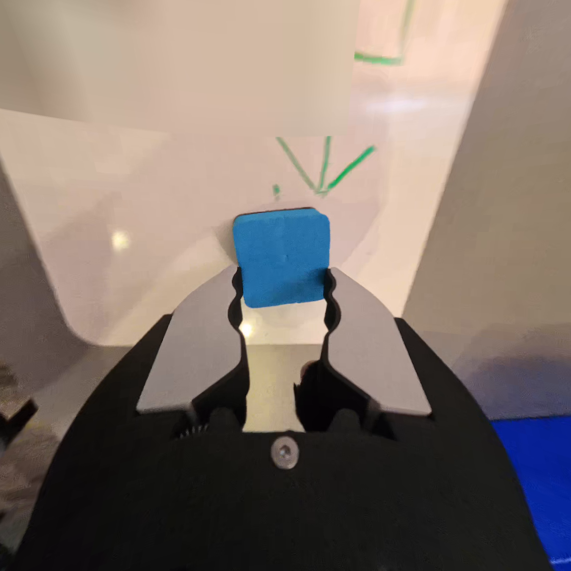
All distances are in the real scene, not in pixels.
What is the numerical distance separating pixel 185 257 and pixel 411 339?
125 mm

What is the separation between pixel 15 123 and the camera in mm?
108

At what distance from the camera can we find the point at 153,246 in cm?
13.9

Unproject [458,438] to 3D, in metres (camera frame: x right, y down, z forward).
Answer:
(0.041, 0.036, 0.056)

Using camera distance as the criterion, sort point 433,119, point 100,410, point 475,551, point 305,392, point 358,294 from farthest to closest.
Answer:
point 305,392, point 433,119, point 358,294, point 100,410, point 475,551

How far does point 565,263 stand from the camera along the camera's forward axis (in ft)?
0.580

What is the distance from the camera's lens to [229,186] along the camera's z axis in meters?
0.129

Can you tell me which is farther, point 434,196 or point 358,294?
point 434,196

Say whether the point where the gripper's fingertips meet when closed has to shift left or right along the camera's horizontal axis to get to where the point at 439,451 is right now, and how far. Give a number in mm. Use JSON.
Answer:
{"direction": "right", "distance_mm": 35}

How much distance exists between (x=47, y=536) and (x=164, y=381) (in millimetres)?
31

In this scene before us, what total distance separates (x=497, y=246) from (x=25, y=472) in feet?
7.599

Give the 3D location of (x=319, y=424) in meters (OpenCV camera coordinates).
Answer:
(0.028, 0.116, 0.200)

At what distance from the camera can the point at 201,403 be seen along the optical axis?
6.3cm

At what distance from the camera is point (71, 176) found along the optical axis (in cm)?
11.9

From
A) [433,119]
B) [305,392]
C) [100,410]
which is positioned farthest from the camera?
[305,392]

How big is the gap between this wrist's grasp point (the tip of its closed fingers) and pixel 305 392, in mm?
117

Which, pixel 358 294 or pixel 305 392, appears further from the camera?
pixel 305 392

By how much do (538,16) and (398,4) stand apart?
6.9 centimetres

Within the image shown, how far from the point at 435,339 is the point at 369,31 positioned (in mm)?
200

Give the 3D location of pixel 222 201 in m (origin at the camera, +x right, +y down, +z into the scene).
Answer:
(-0.035, -0.046, 0.132)

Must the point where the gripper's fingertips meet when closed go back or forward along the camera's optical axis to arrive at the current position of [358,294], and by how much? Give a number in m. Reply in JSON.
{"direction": "back", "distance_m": 0.039}

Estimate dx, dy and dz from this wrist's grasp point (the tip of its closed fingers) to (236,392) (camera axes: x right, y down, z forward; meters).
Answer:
(-0.014, 0.040, -0.072)

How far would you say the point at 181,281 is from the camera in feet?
0.491

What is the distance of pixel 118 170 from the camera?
12.0 cm

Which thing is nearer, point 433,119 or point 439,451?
point 439,451

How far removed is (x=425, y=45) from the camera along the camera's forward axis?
11.2 centimetres

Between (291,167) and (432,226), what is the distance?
0.317 ft
